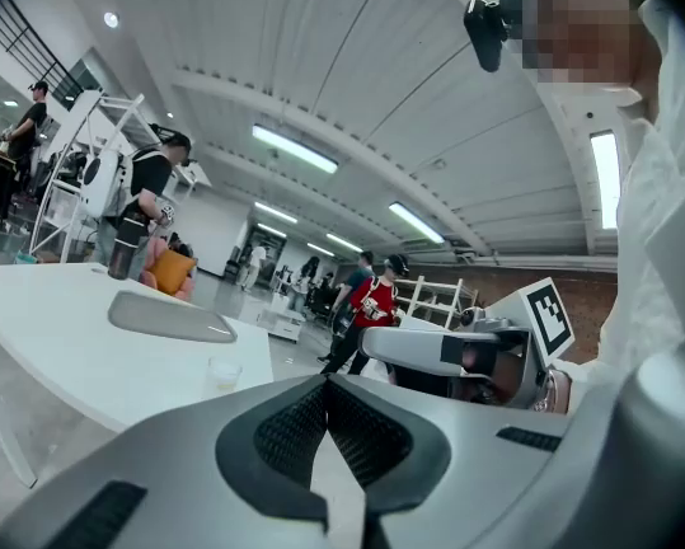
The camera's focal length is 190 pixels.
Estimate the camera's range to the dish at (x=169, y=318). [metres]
Depth: 0.434 metres.
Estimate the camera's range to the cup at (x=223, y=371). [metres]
Depth: 0.250 metres.
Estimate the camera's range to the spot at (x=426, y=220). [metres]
Depth: 3.565 metres.
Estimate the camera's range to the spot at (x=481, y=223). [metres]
Depth: 2.858 metres.
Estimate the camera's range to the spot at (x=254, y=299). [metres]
Depth: 2.814 metres.
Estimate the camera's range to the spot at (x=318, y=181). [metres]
Depth: 3.577 metres.
